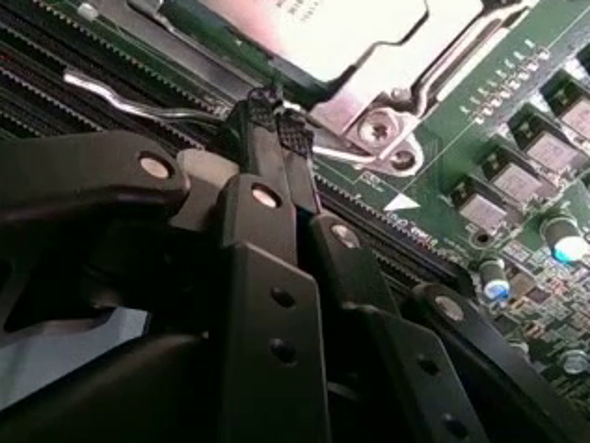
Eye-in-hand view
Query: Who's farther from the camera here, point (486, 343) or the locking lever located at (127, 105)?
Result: the locking lever located at (127, 105)
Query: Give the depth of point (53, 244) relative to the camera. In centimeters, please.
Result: 9.6 centimeters
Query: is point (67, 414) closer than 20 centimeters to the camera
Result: yes
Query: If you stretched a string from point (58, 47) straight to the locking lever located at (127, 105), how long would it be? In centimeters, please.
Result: 2.0 centimeters
